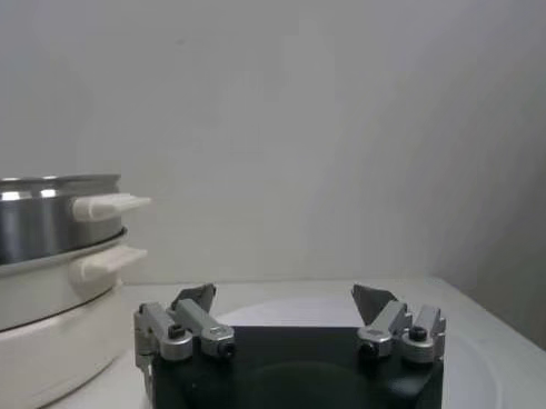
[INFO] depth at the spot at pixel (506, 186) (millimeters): 676
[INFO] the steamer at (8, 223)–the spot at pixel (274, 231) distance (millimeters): 460
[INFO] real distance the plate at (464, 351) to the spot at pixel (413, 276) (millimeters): 331
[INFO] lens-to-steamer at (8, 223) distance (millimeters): 301
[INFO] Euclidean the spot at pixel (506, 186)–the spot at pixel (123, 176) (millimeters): 723
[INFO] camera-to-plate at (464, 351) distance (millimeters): 377
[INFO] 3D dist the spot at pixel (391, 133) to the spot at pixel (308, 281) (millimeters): 317
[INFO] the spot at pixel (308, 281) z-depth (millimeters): 698
